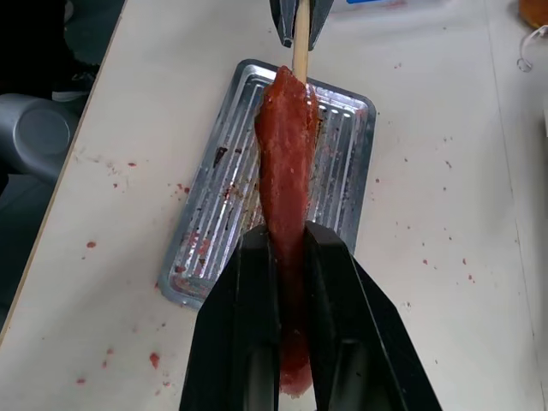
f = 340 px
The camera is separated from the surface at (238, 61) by 31 centimeters.
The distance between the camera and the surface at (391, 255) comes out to 28 centimeters.
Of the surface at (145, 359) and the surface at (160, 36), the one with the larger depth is the surface at (160, 36).
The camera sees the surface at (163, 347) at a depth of 23 centimeters.
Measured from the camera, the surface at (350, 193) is 28 centimeters away.
